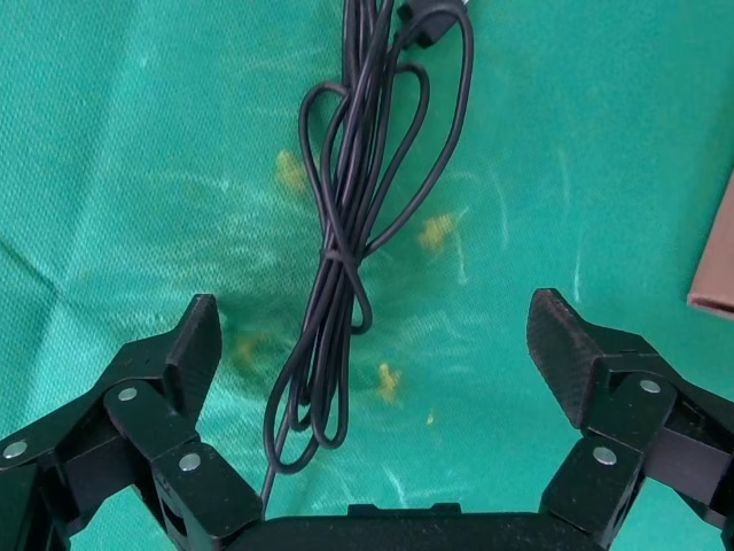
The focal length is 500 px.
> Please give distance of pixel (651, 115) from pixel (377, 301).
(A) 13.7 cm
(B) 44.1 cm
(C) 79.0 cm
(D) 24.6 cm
A
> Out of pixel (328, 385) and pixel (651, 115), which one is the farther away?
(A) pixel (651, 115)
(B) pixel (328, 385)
A
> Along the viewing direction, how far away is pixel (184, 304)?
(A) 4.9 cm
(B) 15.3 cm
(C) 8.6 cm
B
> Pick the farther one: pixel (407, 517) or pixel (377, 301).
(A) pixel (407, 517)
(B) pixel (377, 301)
B
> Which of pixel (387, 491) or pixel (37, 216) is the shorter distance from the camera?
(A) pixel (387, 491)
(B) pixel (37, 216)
B
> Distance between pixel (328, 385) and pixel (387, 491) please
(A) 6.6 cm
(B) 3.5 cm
A
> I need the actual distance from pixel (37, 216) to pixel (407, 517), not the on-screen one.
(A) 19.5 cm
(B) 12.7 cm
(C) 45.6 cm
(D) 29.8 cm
B
